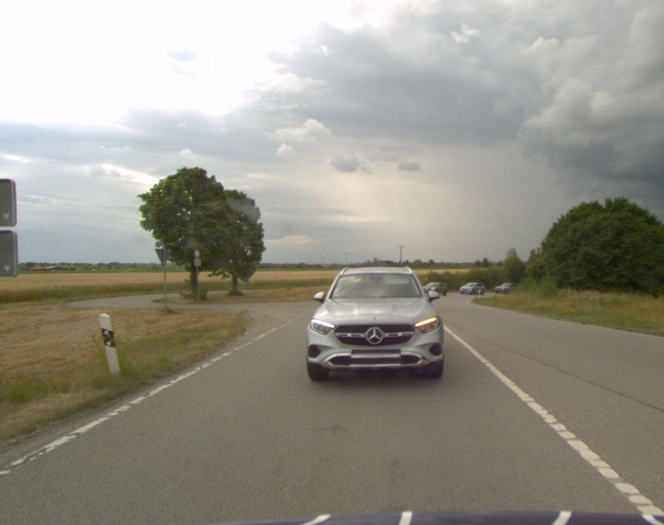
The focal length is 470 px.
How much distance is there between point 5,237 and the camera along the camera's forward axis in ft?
21.8

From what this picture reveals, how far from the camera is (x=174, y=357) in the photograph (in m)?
9.64

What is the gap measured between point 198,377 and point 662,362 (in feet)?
26.6

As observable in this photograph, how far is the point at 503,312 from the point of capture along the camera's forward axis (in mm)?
21155

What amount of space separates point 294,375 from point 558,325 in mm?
11064

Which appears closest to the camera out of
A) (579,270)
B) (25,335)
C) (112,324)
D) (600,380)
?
(600,380)

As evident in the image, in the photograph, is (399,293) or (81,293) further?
(81,293)

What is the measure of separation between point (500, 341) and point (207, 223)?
23.2 metres

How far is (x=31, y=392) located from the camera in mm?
7508

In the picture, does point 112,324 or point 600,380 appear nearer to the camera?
point 600,380

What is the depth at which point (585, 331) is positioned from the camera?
12729 mm

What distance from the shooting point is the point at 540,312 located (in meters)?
21.2

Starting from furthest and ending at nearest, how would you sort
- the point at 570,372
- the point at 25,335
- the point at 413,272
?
the point at 413,272 > the point at 25,335 > the point at 570,372

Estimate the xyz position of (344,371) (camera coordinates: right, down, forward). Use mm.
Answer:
(205, 1370, 5853)

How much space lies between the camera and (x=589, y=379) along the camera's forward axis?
6533 mm

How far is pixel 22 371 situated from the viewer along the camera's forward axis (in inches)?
377

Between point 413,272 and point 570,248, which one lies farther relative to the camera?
point 413,272

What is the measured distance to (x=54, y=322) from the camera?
1933 cm

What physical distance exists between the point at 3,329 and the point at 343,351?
50.3ft

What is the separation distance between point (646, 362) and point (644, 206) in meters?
36.6

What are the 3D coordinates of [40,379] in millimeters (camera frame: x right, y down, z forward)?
(-4723, 1972, 8680)

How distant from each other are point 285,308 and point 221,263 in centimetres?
1118

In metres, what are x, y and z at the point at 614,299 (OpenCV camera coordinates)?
(16.10, 2.09, 24.19)
